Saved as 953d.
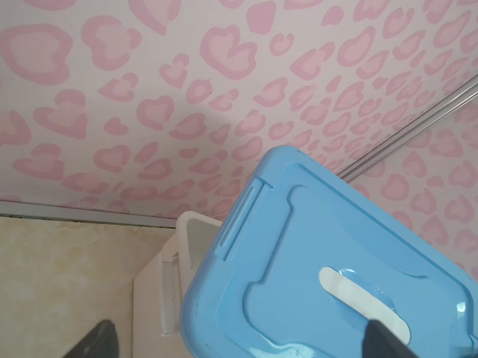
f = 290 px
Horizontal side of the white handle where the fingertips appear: left
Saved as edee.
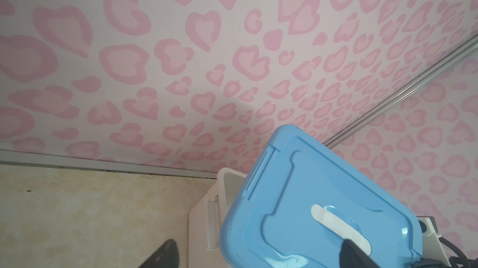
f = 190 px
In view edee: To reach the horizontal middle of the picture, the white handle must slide left.
